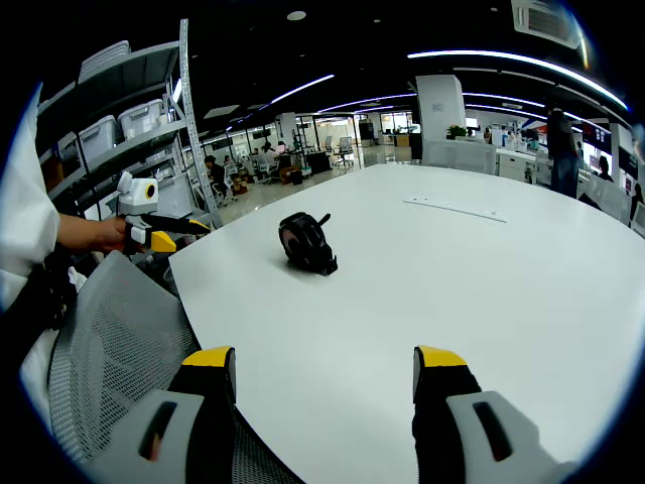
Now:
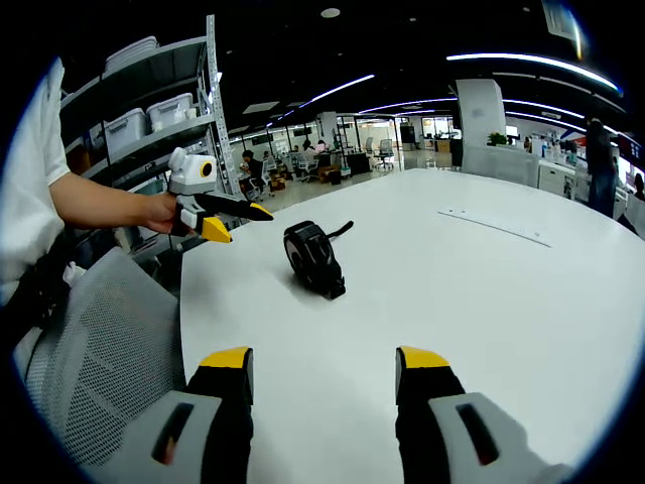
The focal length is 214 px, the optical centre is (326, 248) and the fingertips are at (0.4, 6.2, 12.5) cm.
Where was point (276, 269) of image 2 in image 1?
[271, 257]
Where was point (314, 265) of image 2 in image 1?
[311, 248]
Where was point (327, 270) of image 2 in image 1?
[320, 252]
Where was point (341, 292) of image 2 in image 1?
[334, 268]
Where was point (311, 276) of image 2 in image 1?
[308, 258]
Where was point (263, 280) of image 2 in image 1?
[261, 267]
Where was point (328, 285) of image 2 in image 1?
[323, 264]
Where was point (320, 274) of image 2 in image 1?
[316, 256]
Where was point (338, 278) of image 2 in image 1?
[330, 258]
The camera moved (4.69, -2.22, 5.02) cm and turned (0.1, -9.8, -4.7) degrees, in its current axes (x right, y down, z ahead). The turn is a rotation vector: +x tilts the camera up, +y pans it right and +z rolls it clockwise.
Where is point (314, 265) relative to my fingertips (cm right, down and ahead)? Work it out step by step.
Same point in image 1: (311, 248)
Lens distortion: small
Without the rotation = (311, 248) rotated by (-0.1, 9.8, 4.7) degrees = (348, 249)
Shift in x = 348 - 314 = 34 px
Pixels from centre = 348 - 326 = 22 px
Depth = (focal length * move right - pixels from centre * move ahead) / shift = (214 * 4.69 - 22 * 5.02) / 34 = (1003.66 - 110.44) / 34 = 893.22 / 34 = 26.3 cm
Right of the camera = (x - centre x) * depth / focal length = (314 - 326) * 26.3 / 214 = -1.5 cm
Down from the camera = (y - centre y) * depth / focal length = (265 - 248) * 26.3 / 214 = 2.1 cm
From the fingertips = (right, down, depth) - fingertips = (-1.5, 2.1, 26.3) - (0.4, 6.2, 12.5) = (-1.9, -4.1, 13.8) cm
Between the fingers? no
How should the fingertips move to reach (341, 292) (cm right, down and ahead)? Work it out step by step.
Same point in image 1: (334, 268)
Lens distortion: small
Without the rotation = (334, 268) rotated by (-0.1, 9.8, 4.7) degrees = (369, 271)
Shift in x = 369 - 341 = 28 px
Pixels from centre = 369 - 326 = 43 px
Depth = (focal length * move right - pixels from centre * move ahead) / shift = (214 * 4.69 - 43 * 5.02) / 28 = (1003.66 - 215.86) / 28 = 787.8 / 28 = 28.1 cm
Right of the camera = (x - centre x) * depth / focal length = (341 - 326) * 28.1 / 214 = 2.0 cm
Down from the camera = (y - centre y) * depth / focal length = (292 - 248) * 28.1 / 214 = 5.8 cm
From the fingertips = (right, down, depth) - fingertips = (2.0, 5.8, 28.1) - (0.4, 6.2, 12.5) = (1.6, -0.4, 15.6) cm
Between the fingers? no
